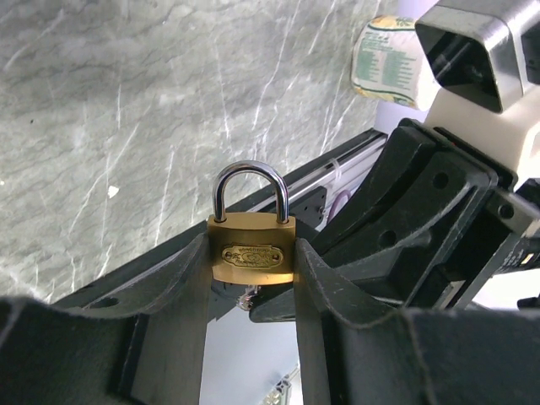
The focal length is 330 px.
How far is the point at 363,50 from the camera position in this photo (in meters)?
0.402

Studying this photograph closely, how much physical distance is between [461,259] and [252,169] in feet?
0.354

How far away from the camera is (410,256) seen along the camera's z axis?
0.161 metres

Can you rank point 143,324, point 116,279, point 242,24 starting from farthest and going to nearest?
point 116,279 → point 242,24 → point 143,324

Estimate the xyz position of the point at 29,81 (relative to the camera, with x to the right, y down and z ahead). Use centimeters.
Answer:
(-13.8, -7.1, 18.7)

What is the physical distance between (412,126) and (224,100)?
18.1 centimetres

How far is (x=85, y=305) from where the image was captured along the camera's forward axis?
291 millimetres

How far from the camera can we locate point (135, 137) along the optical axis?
0.249 m

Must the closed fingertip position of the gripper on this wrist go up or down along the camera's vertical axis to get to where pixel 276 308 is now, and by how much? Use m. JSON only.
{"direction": "down", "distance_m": 0.035}

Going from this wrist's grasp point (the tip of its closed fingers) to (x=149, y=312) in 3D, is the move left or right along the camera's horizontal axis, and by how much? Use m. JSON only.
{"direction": "left", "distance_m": 0.019}

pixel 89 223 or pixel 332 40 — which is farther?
pixel 332 40

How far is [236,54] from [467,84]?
197 mm

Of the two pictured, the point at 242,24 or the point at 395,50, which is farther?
the point at 395,50

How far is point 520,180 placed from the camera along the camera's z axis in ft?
0.443

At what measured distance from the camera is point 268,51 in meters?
0.310

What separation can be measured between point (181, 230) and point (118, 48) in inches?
6.69

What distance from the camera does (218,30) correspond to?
0.263 m

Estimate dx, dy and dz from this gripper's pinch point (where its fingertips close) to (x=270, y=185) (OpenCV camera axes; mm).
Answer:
(8, -41, 257)

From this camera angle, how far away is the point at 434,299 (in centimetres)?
15.6

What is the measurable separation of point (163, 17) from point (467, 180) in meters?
0.217

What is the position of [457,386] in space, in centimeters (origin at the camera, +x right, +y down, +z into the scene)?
(1.7, 1.6, 3.0)

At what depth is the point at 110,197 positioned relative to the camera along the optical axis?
0.835 feet

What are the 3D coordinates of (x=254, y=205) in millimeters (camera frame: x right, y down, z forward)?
(-18, 1, 400)

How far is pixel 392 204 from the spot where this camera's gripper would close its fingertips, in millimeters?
69

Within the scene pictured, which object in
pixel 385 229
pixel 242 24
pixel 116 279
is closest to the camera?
pixel 385 229

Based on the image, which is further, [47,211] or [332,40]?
[332,40]

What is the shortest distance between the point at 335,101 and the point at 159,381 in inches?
16.28
